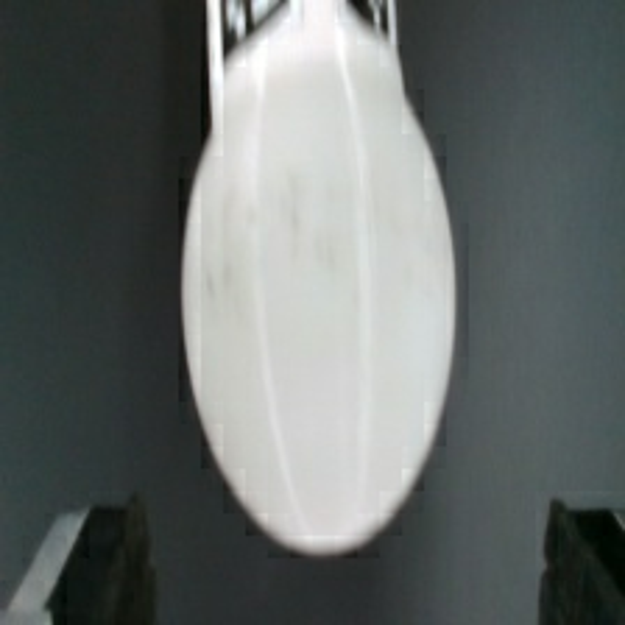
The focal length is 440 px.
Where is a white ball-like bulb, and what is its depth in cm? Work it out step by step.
Position in the image: (316, 294)
Edge pixels: (182, 277), (453, 277)
Size in the image = 453 − 182 = 271 px
Real size ≈ 5.3 cm
Distance = focal length × real size ÷ size in the image = 440 × 5.3 ÷ 271 = 8.6 cm
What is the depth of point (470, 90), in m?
0.139
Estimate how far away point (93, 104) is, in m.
0.129
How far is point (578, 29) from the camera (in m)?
0.143
